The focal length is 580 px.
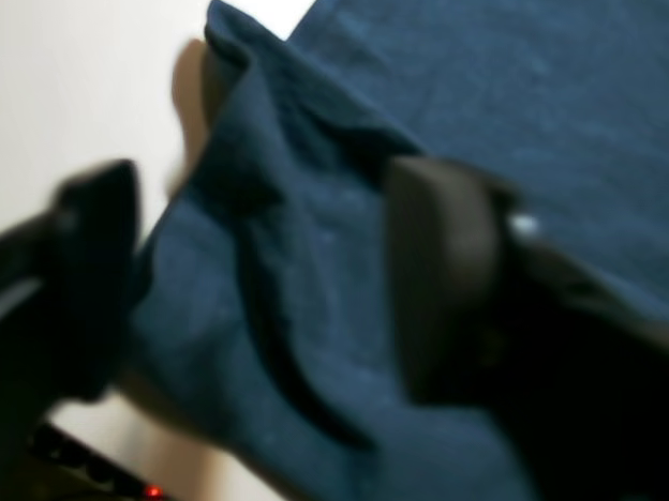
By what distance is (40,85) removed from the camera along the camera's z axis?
15.9cm

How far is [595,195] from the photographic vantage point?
224 millimetres

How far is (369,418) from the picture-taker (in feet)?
0.564

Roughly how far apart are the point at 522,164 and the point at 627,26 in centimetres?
8.1

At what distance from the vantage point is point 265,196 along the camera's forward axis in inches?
6.52

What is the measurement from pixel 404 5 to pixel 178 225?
0.112 metres

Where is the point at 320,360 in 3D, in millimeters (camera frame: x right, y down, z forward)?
(-5, 31, 168)

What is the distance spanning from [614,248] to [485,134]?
0.212 ft

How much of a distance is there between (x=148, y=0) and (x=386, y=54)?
8.0 cm

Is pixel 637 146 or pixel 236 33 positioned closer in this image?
pixel 236 33

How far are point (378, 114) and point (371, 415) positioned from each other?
92 mm

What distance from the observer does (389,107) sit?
0.195 m

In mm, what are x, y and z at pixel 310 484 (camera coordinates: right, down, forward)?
(-7, 65, 165)

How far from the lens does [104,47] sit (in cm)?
16.7

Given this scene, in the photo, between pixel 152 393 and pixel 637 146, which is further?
pixel 637 146

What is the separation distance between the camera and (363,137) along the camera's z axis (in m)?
0.183

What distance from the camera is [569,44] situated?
229 millimetres

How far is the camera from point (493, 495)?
0.185 metres

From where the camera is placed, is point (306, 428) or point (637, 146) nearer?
point (306, 428)

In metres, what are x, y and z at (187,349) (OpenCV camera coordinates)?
(-0.041, 0.027, 0.158)
